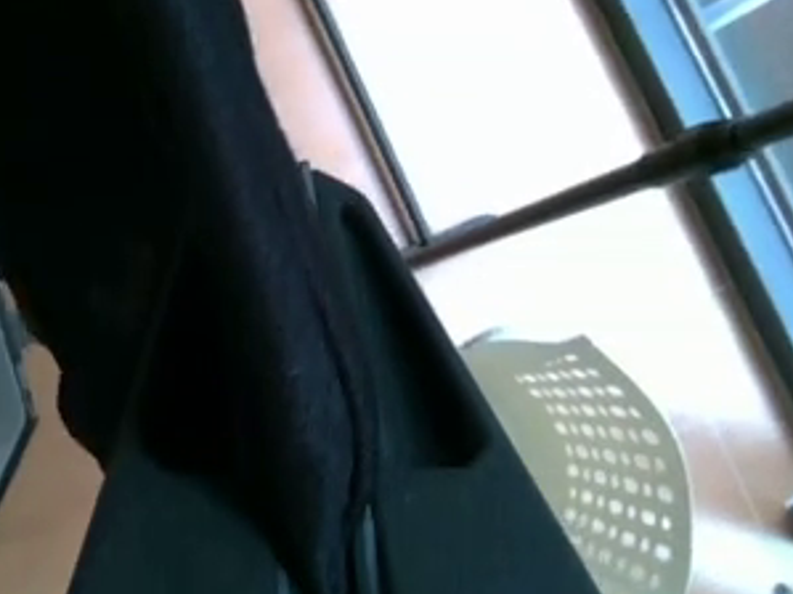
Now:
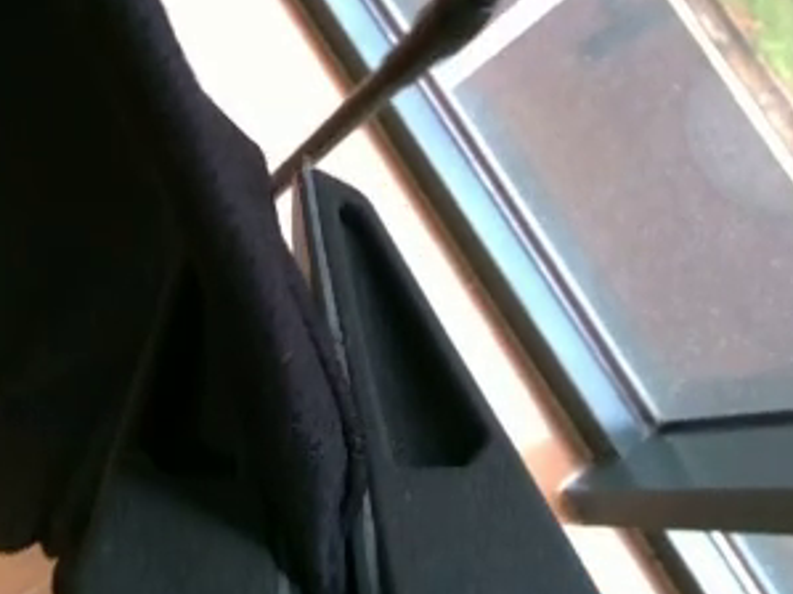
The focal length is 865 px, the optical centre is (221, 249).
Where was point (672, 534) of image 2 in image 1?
out of view
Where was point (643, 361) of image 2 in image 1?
out of view
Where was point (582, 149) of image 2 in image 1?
out of view
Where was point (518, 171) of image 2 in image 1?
out of view
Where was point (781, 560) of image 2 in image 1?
out of view
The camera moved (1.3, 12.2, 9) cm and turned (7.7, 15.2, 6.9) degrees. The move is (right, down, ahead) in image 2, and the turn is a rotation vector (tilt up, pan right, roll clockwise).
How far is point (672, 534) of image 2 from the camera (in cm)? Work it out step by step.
In image 1: out of view, so can't triangulate
Depth by eye ~ 132.1 cm
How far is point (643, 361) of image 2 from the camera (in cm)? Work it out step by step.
In image 1: out of view, so can't triangulate
Depth by eye ~ 142.2 cm
